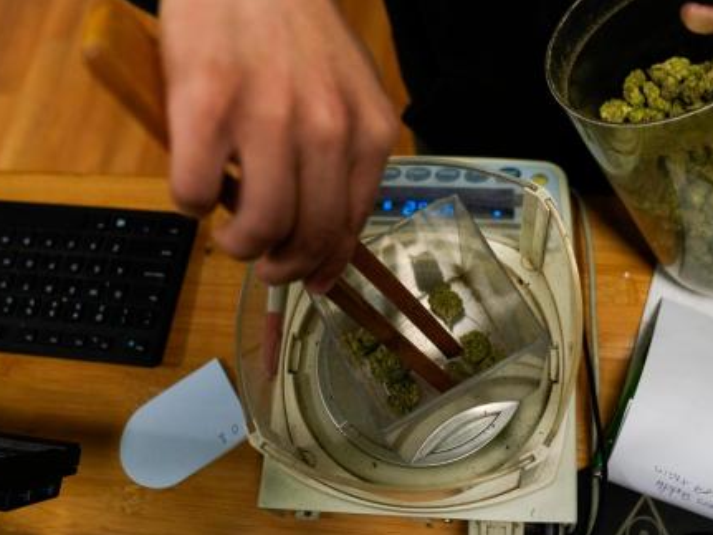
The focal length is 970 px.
In the actual world, the white plastic card at column 182, row 429 is how far from the digital scale at column 473, row 436? Roughly is fine. Tell me briefly. -> About 20 cm.
what is distance between pixel column 331, row 126 and pixel column 369, row 153
Roughly is fine. Tell me briefly. -> Straight line: 2 cm.
In this image, which is closer: the white plastic card or the digital scale? Answer in a sentence. -> It's the digital scale.
